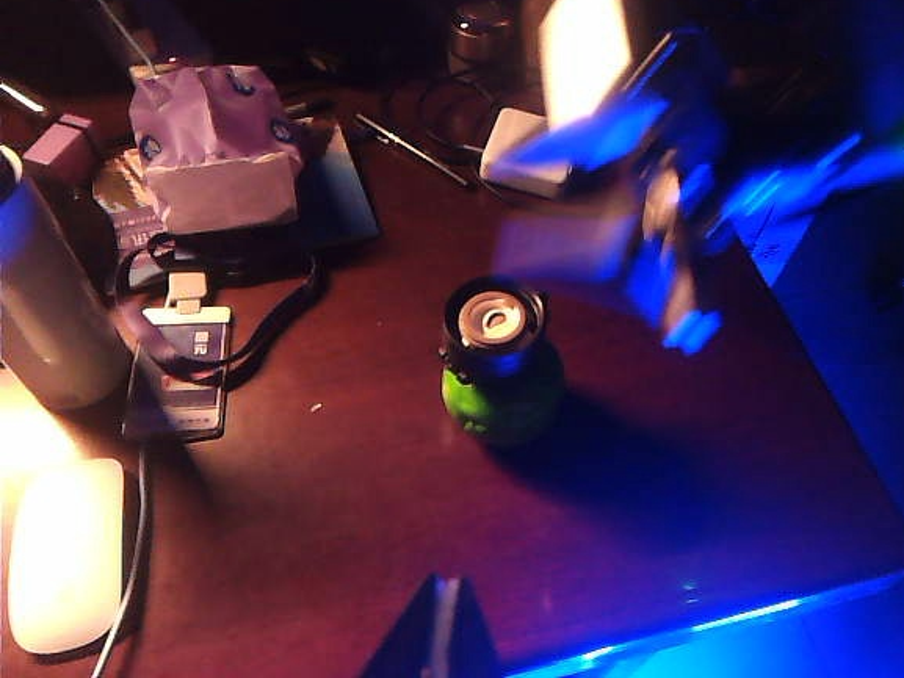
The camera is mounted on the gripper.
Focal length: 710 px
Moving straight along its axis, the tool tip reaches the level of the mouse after 21 cm.
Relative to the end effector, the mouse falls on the left.
